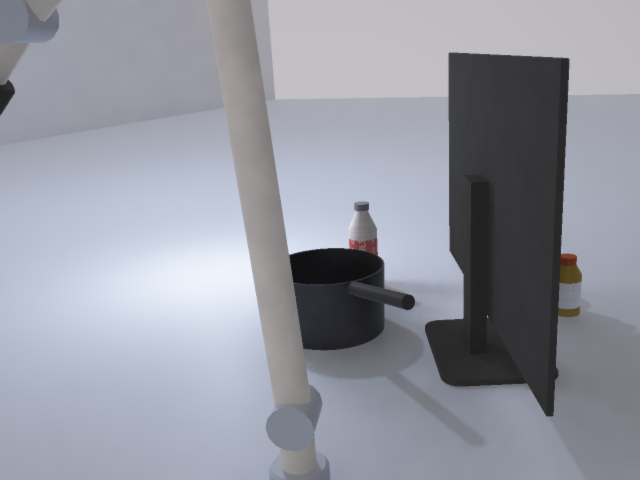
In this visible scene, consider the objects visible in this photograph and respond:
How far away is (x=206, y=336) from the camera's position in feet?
3.818

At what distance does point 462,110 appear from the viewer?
43.71 inches

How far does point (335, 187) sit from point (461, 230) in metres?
1.177

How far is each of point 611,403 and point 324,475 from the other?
1.371 ft

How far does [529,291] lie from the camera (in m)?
0.768

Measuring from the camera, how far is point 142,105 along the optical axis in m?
5.191

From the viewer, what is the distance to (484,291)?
0.987m

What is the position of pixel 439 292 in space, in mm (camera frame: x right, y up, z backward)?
(236, -104, -1299)

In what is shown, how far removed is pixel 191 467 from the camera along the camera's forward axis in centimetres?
79.6

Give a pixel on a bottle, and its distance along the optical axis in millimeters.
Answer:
(569, 286), 1135 millimeters

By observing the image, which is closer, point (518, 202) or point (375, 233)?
point (518, 202)

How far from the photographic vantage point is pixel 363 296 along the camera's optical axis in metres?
1.007

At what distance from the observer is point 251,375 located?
3.325 feet

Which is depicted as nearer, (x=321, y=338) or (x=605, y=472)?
(x=605, y=472)

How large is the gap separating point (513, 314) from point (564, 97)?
317mm

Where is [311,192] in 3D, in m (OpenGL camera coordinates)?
(-0.029, 0.164, -2.269)

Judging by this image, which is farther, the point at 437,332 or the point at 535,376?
the point at 437,332

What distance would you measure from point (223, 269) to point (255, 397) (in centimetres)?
60.6
